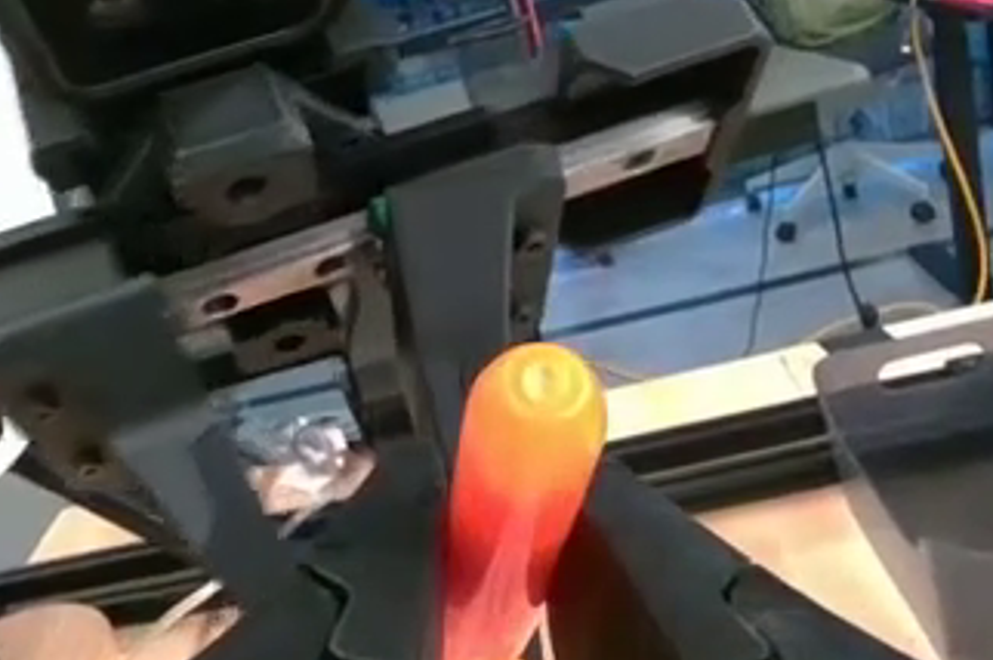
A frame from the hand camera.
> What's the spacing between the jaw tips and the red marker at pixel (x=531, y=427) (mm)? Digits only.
38
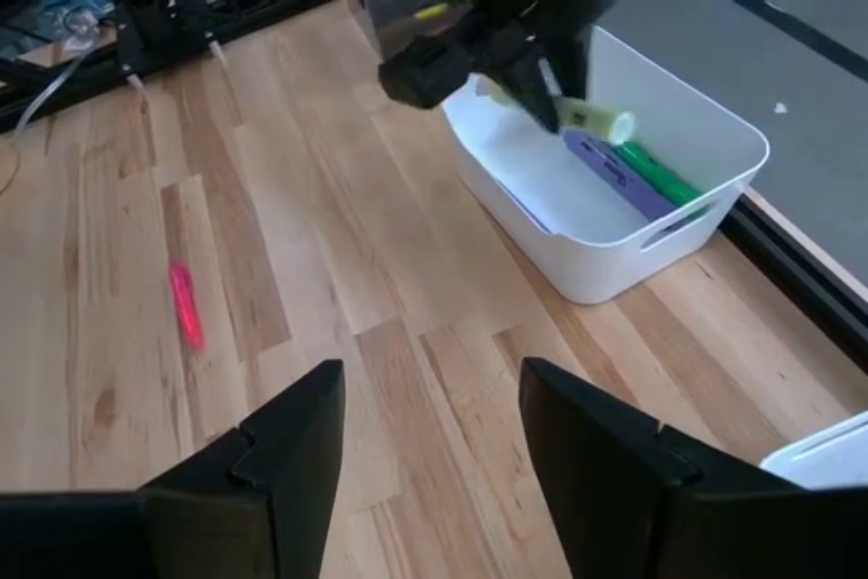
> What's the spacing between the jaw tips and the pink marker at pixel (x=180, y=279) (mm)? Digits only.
385
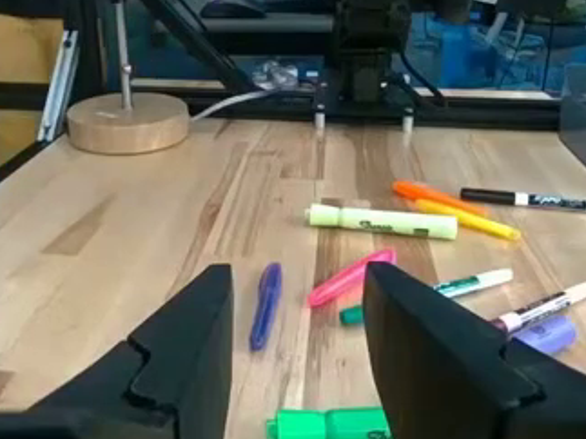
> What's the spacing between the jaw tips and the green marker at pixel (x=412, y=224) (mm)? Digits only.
382
